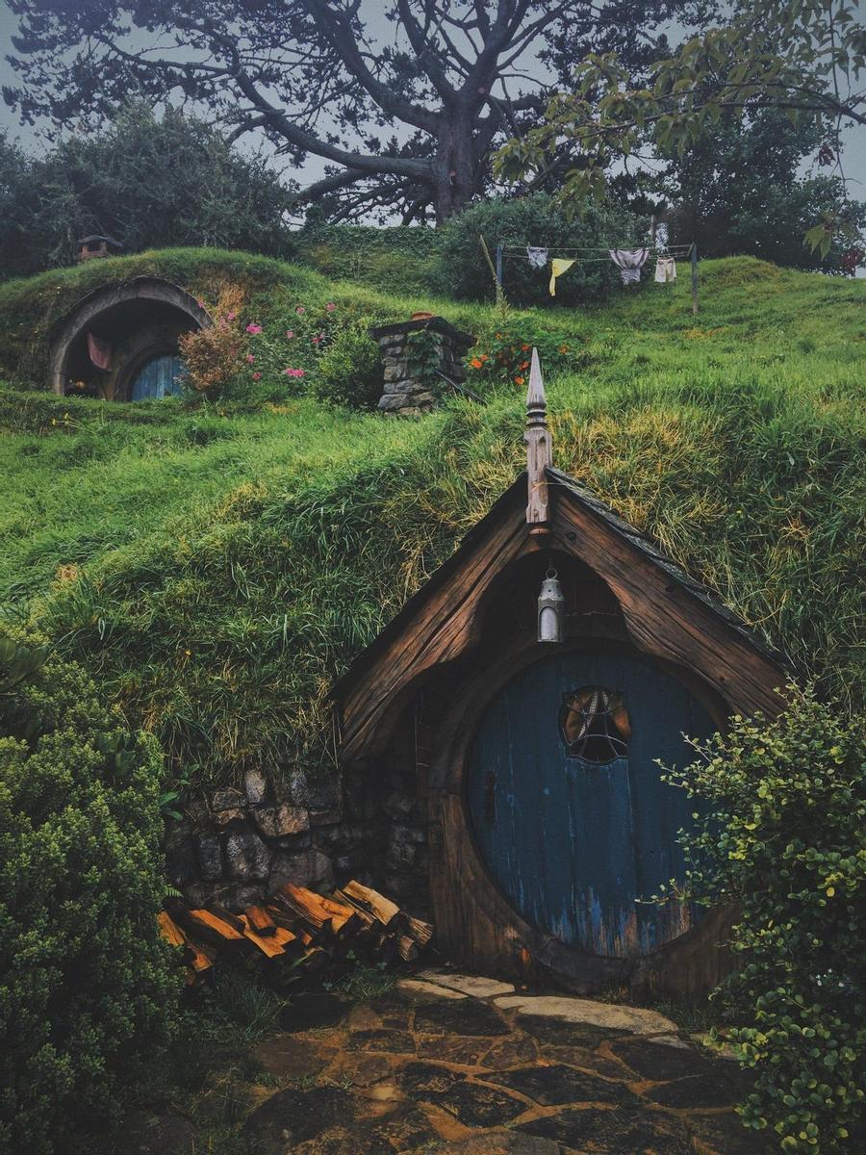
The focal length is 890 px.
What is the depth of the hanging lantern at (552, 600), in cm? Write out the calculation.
Edge pixels: (550, 566), (550, 644)
Physical size ≈ 36.9 cm
Size in the image = 644 − 566 = 78 px
Depth = focal length × physical size ÷ size in the image = 890 × 36.9 ÷ 78 = 421.0 cm
